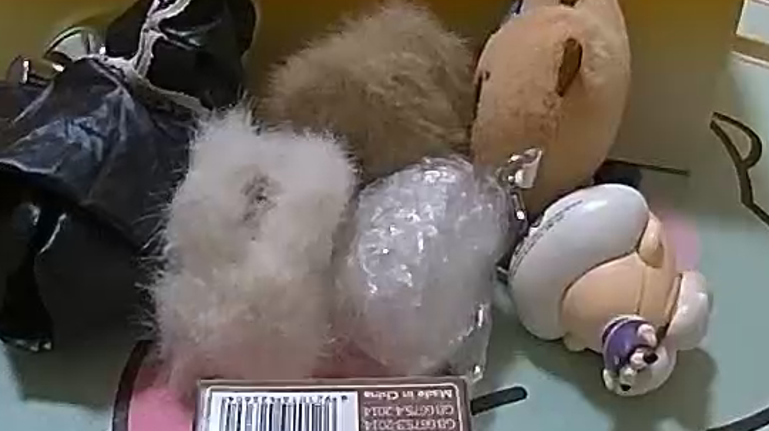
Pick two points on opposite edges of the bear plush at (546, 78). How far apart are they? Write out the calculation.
True size ≈ 3.1 cm
Edges: (492, 36), (619, 135)
Apparent size = sqrt((619 - 492)^2 + (135 - 36)^2) = 161 px
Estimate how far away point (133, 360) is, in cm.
17.1
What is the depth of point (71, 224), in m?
0.15
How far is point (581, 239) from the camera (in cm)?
15.4
